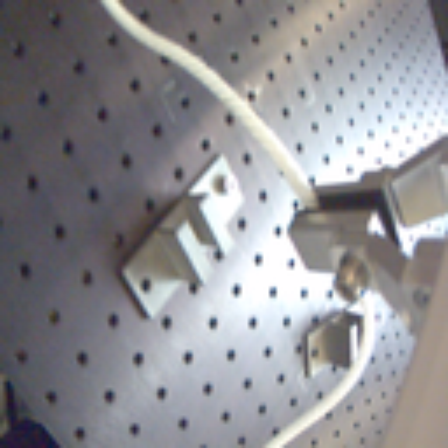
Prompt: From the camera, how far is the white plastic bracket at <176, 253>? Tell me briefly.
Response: Looking through the camera, the white plastic bracket at <176, 253> is about 21 cm away.

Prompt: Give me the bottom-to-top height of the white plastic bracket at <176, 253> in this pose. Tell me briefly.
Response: The white plastic bracket at <176, 253> stands 3 cm high.

